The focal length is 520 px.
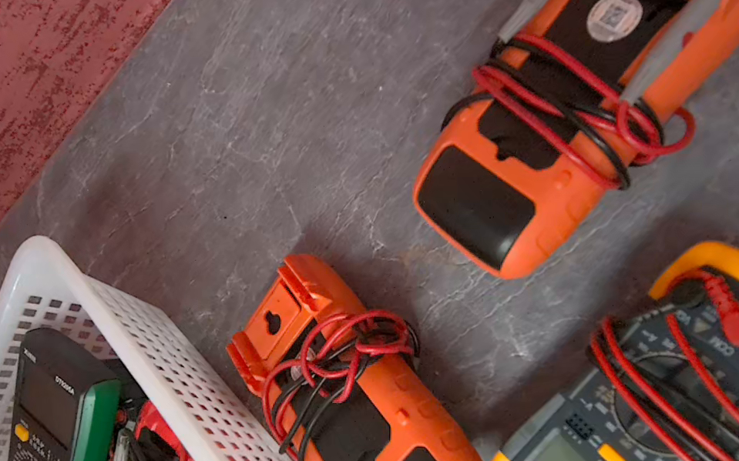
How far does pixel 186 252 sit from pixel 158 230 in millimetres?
40

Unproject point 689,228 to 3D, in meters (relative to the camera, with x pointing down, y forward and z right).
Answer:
(0.001, 0.251, 0.143)

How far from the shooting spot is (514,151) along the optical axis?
0.246m

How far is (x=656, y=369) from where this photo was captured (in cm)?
21.1

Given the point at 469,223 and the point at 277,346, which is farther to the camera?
the point at 277,346

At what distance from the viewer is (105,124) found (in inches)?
18.88

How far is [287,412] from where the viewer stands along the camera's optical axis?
0.283 metres

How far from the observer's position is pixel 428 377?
0.969 ft

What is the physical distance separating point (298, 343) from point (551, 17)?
0.644 ft

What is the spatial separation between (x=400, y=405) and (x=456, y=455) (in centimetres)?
3.4

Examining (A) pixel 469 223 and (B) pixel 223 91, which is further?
(B) pixel 223 91

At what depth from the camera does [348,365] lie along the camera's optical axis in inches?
10.16

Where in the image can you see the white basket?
[199,366]

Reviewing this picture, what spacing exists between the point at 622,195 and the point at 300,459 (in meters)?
0.204

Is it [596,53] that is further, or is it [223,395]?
[223,395]

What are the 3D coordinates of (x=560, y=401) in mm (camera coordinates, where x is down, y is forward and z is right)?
(72, 231, 84)

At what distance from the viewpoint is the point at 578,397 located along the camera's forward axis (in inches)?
8.89

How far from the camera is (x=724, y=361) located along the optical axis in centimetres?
20.0
